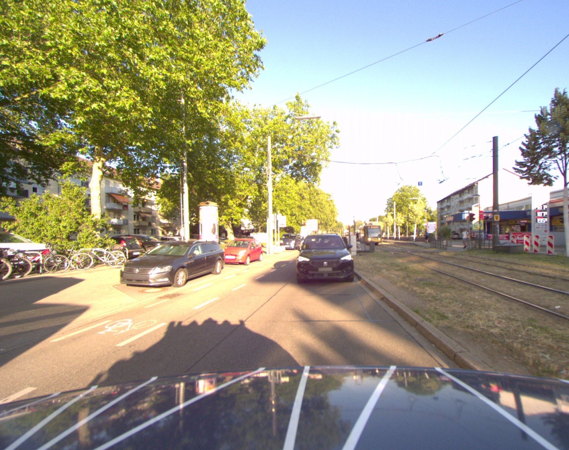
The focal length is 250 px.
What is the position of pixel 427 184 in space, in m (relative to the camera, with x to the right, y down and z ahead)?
(10.94, -3.05, 18.59)

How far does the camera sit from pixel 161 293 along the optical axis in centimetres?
830

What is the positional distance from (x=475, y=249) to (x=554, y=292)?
16.7 m

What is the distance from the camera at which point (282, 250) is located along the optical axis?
25976mm

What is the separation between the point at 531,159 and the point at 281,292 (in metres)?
13.8

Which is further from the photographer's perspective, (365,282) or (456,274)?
(456,274)

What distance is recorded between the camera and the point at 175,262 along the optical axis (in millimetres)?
8578

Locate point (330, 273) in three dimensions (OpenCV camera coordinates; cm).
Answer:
(143, 146, 754)

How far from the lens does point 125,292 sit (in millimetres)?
8366

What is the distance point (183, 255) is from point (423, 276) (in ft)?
28.0

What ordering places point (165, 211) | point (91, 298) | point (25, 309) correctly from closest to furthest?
point (25, 309) → point (91, 298) → point (165, 211)

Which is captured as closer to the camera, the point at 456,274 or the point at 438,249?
the point at 456,274

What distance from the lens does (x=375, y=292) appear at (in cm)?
649

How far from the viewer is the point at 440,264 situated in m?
12.2

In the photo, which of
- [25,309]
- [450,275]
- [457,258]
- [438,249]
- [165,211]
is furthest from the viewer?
[165,211]

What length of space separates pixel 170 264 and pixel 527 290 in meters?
10.4

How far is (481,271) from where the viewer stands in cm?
950

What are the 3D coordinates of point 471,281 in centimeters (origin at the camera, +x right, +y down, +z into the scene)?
(617, 185, 774)

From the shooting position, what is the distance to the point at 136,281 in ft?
25.5

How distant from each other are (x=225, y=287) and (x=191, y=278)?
1.26 metres

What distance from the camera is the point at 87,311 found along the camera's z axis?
249 inches

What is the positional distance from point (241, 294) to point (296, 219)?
1962 inches

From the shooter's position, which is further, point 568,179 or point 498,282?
point 568,179
